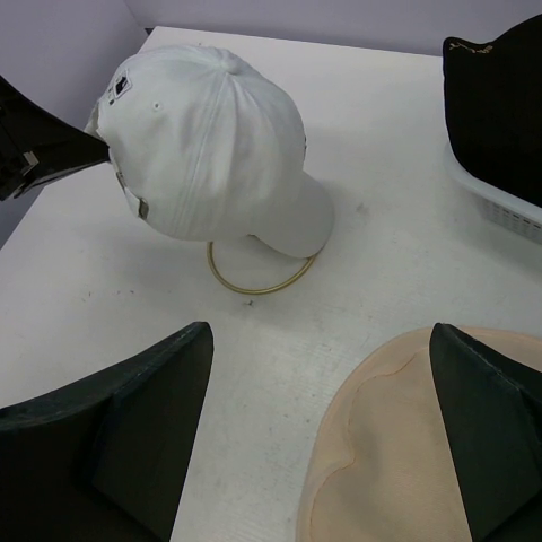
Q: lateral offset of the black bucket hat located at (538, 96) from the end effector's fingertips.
18.2 centimeters right
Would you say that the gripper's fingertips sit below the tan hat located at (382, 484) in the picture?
no
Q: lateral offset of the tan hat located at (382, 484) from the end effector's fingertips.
2.9 centimeters right
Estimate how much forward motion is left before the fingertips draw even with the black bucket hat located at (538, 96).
26.2 centimeters
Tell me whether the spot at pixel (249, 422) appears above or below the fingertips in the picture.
below
